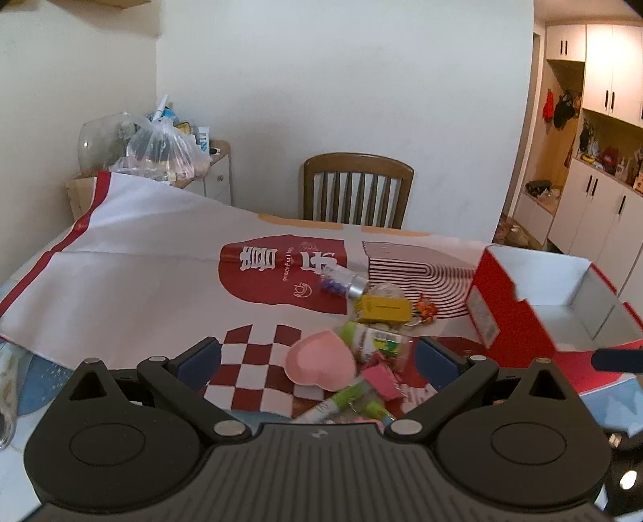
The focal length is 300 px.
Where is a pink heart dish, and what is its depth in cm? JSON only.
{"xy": [320, 364], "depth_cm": 31.4}
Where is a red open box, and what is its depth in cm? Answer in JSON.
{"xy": [554, 305], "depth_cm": 44.9}
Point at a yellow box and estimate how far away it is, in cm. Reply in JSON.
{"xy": [382, 308], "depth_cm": 37.6}
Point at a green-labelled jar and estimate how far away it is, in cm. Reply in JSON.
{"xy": [372, 338], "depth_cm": 32.8}
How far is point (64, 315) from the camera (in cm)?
34.9
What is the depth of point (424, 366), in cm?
12.5
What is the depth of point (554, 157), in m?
2.19
